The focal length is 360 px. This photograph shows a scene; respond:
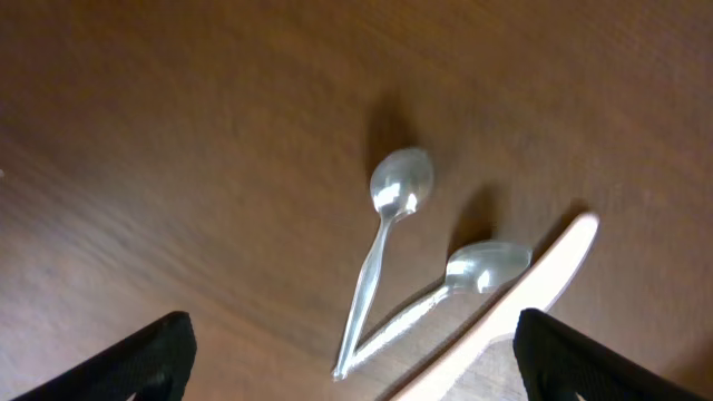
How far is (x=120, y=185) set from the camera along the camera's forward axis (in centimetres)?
18.0

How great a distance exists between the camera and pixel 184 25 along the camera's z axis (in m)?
0.157

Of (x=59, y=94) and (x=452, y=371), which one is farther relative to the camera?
(x=452, y=371)

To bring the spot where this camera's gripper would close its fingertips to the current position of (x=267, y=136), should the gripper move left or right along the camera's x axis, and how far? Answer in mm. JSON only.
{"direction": "left", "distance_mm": 42}

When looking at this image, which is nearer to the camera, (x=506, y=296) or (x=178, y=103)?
(x=178, y=103)

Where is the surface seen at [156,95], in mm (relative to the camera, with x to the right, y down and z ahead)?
(-93, -49, 166)

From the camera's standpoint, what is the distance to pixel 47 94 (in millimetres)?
167

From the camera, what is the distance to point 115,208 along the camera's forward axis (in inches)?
7.23

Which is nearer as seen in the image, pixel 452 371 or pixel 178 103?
pixel 178 103

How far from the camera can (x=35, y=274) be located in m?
0.196

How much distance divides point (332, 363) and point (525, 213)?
137 millimetres

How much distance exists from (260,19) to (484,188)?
129 mm

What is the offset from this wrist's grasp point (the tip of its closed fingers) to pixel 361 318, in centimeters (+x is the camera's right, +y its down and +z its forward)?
(0.3, 3.1, 10.7)

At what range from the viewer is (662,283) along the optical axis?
19.3cm

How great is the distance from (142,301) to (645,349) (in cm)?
28.8

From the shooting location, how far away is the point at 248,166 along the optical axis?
0.578 feet

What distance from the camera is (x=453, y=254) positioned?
0.180 m

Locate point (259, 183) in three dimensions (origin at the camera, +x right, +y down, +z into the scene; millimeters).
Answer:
(-49, -9, 179)

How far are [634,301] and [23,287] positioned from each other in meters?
0.337

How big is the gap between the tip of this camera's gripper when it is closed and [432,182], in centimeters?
9.9

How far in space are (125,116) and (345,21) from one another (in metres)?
0.112

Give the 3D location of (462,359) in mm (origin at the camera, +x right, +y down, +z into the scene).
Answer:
(61, 92, 209)

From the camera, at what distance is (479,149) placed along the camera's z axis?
0.172 m

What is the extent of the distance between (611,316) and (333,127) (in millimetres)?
185

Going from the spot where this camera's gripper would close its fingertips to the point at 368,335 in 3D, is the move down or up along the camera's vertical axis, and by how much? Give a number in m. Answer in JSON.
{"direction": "down", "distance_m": 0.043}
